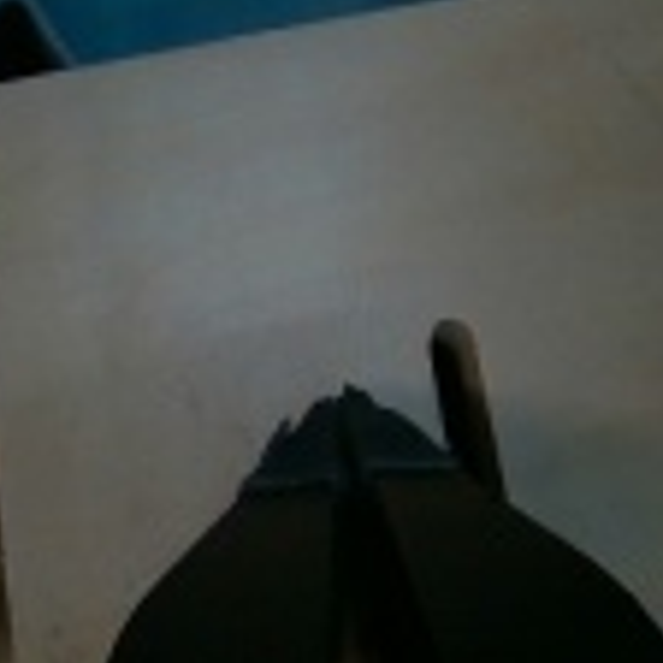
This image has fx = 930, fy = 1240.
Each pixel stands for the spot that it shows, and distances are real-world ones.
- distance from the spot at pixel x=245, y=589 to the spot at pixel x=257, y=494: 2.1 centimeters
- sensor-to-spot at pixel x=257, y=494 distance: 11.2 centimeters
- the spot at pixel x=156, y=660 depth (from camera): 8.0 centimeters
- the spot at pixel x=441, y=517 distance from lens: 10.4 centimeters
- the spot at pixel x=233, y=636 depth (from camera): 8.4 centimeters
